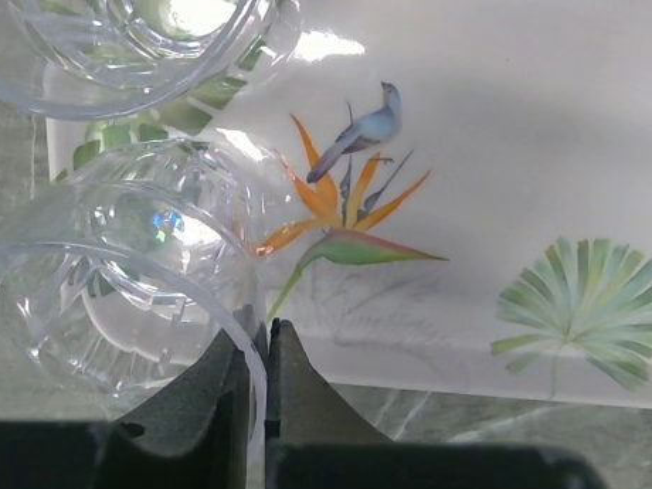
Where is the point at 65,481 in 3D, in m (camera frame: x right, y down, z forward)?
(-0.017, 0.016, 0.035)

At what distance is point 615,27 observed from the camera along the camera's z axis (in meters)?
0.196

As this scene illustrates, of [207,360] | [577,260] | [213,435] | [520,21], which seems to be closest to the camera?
[213,435]

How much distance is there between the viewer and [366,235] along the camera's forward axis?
0.706 ft

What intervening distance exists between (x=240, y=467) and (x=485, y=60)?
158 millimetres

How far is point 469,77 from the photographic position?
20.0cm

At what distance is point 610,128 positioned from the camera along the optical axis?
20.5 cm

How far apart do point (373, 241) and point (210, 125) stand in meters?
0.075

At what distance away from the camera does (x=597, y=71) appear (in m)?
0.200

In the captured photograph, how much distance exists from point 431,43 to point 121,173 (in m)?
0.121

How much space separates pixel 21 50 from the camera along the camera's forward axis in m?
0.199

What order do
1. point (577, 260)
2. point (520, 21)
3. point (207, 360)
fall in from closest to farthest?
point (207, 360), point (520, 21), point (577, 260)

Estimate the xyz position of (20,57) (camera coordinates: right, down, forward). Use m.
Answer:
(-0.113, -0.069, 0.199)

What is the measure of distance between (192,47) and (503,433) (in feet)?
0.672

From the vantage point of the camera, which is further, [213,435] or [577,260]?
[577,260]

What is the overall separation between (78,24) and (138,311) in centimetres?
10.6

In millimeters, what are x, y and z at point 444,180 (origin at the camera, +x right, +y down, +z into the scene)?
(43, -23, 210)

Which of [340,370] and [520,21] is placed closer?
[520,21]

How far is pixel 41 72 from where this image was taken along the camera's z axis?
0.655 ft

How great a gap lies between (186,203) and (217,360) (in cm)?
10.9

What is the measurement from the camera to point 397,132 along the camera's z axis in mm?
204

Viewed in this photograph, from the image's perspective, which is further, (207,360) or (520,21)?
(520,21)

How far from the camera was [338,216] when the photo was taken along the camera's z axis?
0.213 metres
